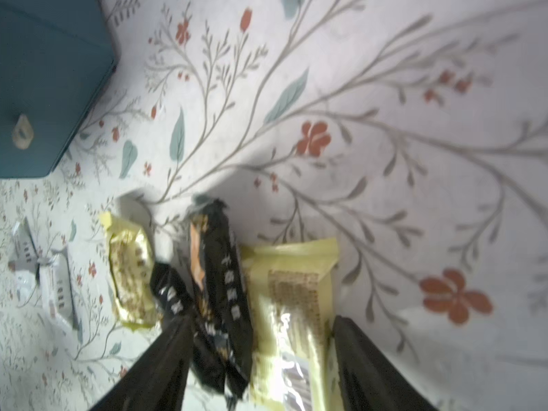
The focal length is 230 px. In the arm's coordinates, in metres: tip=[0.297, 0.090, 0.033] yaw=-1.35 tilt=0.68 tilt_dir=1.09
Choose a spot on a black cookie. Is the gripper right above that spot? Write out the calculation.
Black cookie: at (224, 284)
Spot straight below the gripper: (268, 327)
Offset right in the image ≈ -0.016 m
Offset up in the image ≈ 0.017 m
Image right, in the arm's axes = (cos(yaw), sin(yaw)) = (cos(-1.35), sin(-1.35)) = (0.219, -0.976)
Image up, in the arm's axes = (-sin(yaw), cos(yaw)) = (0.976, 0.219)
Move = offset right × image right + offset up × image up = -0.016 × (0.219, -0.976) + 0.017 × (0.976, 0.219) = (0.013, 0.019) m
New position = tip + move = (0.297, 0.090) + (0.013, 0.019) = (0.310, 0.109) m
Length of the move = √(0.013² + 0.019²) = 0.023 m
Lined up (within 0.02 m)? 0.023 ≥ 0.02, so no
